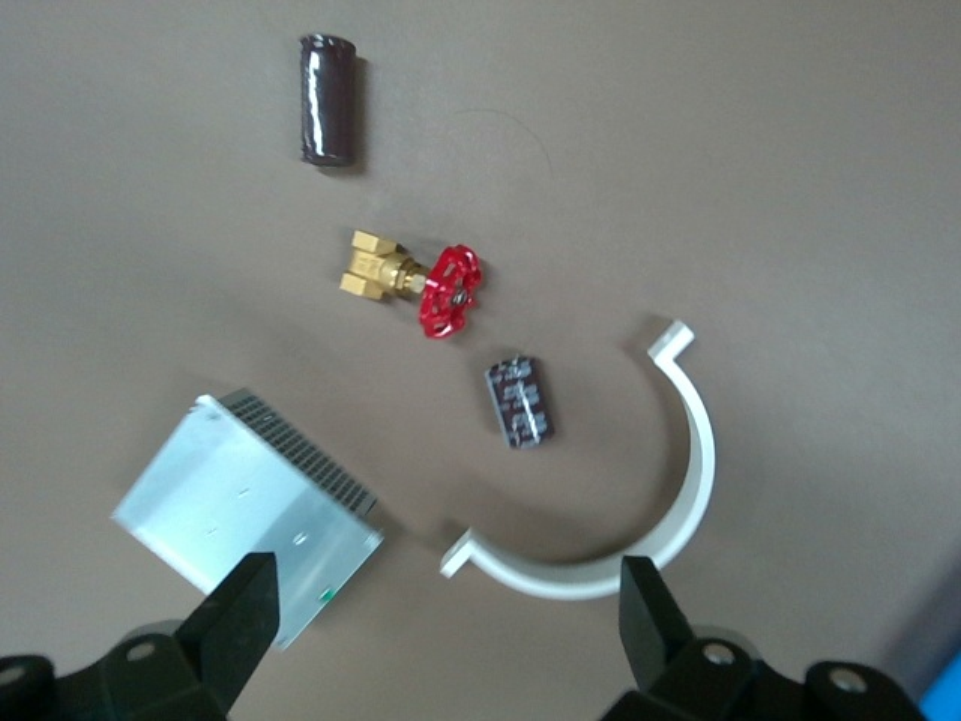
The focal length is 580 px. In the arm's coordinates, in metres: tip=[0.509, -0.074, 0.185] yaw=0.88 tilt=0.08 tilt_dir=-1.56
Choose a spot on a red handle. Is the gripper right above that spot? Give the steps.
Red handle: pixel (455, 277)
Going straight down, the gripper lands at: (488, 425)
Gap right in the image: about -0.013 m
Gap up in the image: about 0.089 m
Image right, in the arm's axes = (cos(yaw), sin(yaw)) = (cos(0.88), sin(0.88)) = (0.637, 0.771)
Image up, in the arm's axes = (-sin(yaw), cos(yaw)) = (-0.771, 0.637)
Move = gap right * image right + gap up * image up = -0.013 * (0.637, 0.771) + 0.089 * (-0.771, 0.637) = (-0.077, 0.047) m
Target = tip + move = (0.509, -0.074) + (-0.077, 0.047) = (0.432, -0.027) m
Distance to move = sqrt((-0.077)^2 + 0.047^2) = 0.090 m
Lined up (within 0.02 m)? 0.090 >= 0.02, so no
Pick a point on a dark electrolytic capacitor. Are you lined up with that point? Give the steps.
Dark electrolytic capacitor: pixel (328, 56)
Going straight down, the gripper lands at: (488, 425)
Gap right in the image: about -0.077 m
Gap up in the image: about 0.203 m
Image right, in the arm's axes = (cos(yaw), sin(yaw)) = (cos(0.88), sin(0.88)) = (0.637, 0.771)
Image up, in the arm's axes = (-sin(yaw), cos(yaw)) = (-0.771, 0.637)
Move = gap right * image right + gap up * image up = -0.077 * (0.637, 0.771) + 0.203 * (-0.771, 0.637) = (-0.206, 0.070) m
Target = tip + move = (0.509, -0.074) + (-0.206, 0.070) = (0.303, -0.004) m
Distance to move = sqrt((-0.206)^2 + 0.070^2) = 0.218 m
Lined up (within 0.02 m)? 0.218 >= 0.02, so no
